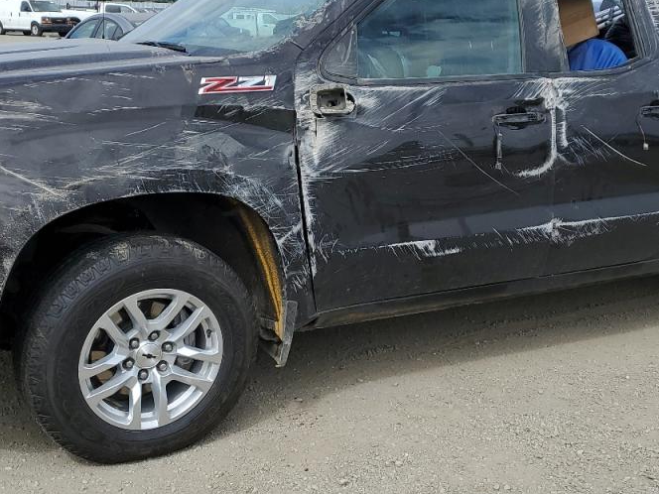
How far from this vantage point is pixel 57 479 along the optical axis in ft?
12.0

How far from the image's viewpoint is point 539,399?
14.2 ft

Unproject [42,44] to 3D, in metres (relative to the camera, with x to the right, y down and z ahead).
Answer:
(-1.19, -0.84, 4.44)

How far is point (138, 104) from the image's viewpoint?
3.55 m

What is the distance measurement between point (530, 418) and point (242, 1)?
81.8 inches

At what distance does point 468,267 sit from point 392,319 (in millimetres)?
1187

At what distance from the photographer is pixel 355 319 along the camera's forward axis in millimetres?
4166

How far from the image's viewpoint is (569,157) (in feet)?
14.1

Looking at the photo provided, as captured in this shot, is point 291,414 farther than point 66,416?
Yes

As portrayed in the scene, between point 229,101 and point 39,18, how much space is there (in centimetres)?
4498

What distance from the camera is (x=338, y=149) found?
3.85 meters

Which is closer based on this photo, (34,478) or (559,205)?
(34,478)

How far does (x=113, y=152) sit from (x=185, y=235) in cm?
60

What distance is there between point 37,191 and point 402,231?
136 cm

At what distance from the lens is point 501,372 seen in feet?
15.2

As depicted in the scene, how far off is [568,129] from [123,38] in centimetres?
198

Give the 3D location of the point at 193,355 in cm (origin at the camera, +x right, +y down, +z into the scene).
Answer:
(-47, 38, 373)

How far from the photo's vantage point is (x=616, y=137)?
440cm

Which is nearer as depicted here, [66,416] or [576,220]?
[66,416]

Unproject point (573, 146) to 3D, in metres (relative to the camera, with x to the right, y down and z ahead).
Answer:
(1.00, -0.41, 4.29)

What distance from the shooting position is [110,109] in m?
3.52
